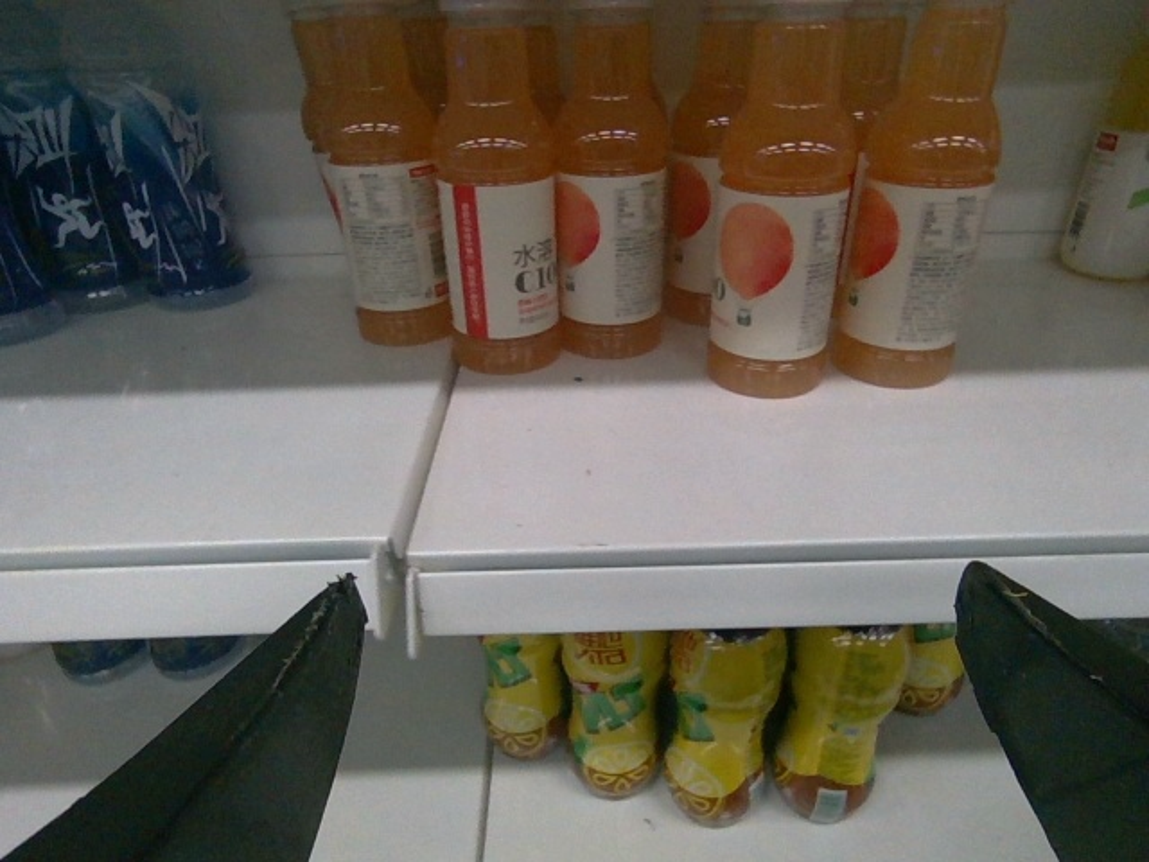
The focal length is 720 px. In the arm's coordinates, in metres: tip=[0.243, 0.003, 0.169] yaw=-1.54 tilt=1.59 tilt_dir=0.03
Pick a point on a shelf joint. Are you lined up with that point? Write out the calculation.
Shelf joint: at (399, 575)
Going straight down, the gripper lands: below the picture
Gap right in the picture ≈ -0.084 m
Gap up in the picture ≈ 0.147 m
Picture right, in the arm's axes = (cos(yaw), sin(yaw)) = (cos(-1.54), sin(-1.54)) = (0.031, -1.000)
Picture up, in the arm's axes = (-sin(yaw), cos(yaw)) = (1.000, 0.031)
Move = gap right × picture right + gap up × picture up = -0.084 × (0.031, -1.000) + 0.147 × (1.000, 0.031) = (0.144, 0.089) m
New position = tip + move = (0.243, 0.003) + (0.144, 0.089) = (0.387, 0.092) m
Length of the move = √(0.144² + 0.089²) = 0.169 m
Lined up (within 0.02 m)? 0.169 ≥ 0.02, so no
